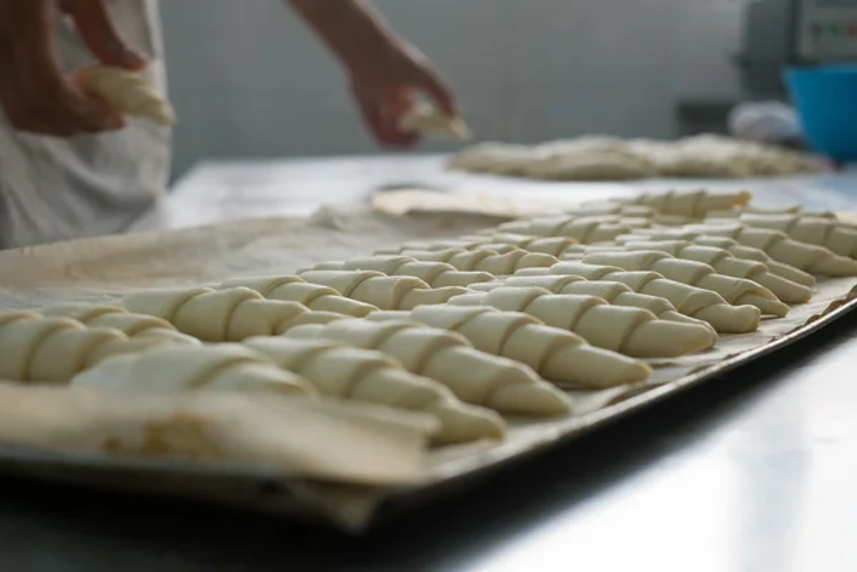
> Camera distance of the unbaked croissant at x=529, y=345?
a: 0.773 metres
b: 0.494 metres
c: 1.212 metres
a
